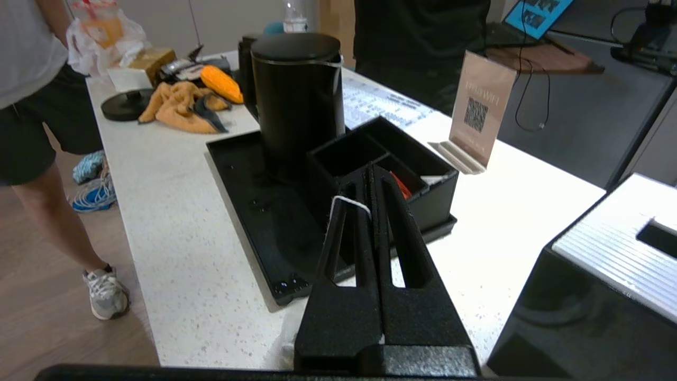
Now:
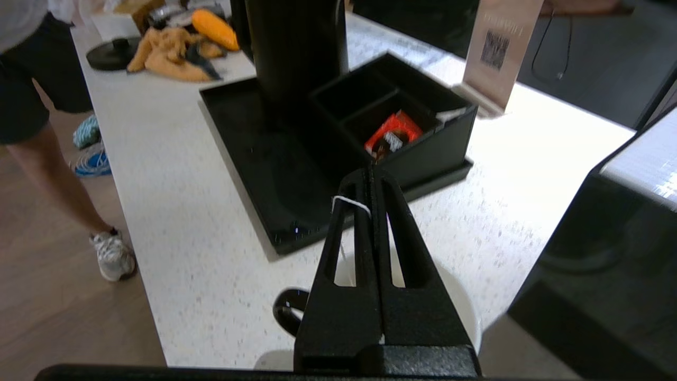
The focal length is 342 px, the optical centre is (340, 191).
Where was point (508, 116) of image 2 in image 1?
[489, 171]
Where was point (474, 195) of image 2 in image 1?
[458, 249]
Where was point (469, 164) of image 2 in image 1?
[454, 220]
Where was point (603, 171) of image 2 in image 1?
[554, 247]
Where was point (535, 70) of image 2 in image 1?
[518, 120]
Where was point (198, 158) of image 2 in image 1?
[204, 209]
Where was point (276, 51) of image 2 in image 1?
[280, 115]
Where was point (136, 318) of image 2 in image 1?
[126, 359]
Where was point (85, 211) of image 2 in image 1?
[82, 248]
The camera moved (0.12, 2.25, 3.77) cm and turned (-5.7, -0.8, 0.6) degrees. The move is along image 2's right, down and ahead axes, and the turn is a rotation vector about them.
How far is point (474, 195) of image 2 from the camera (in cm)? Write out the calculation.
Same point in image 1: (458, 249)
Lens distortion: small
Without the rotation = (458, 249) rotated by (5.7, 0.8, -0.6) degrees = (462, 213)
Shift in y = 213 − 195 = 18 px
Pixels from centre = 213 − 191 = 22 px
Depth = (focal length × move down − pixels from centre × move ahead) / shift = (342 × 2.25 − 22 × 3.77) / 18 = (769.5 − 82.94) / 18 = 686.56 / 18 = 38.1 cm
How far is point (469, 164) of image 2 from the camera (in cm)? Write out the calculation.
Same point in image 1: (454, 220)
Lens distortion: small
Without the rotation = (454, 220) rotated by (5.7, 0.8, -0.6) degrees = (459, 185)
Shift in y = 185 − 164 = 21 px
Pixels from centre = 185 − 191 = -6 px
Depth = (focal length × move down − pixels from centre × move ahead) / shift = (342 × 2.25 − (-6) × 3.77) / 21 = (769.5 − (-22.62)) / 21 = 792.12 / 21 = 37.7 cm
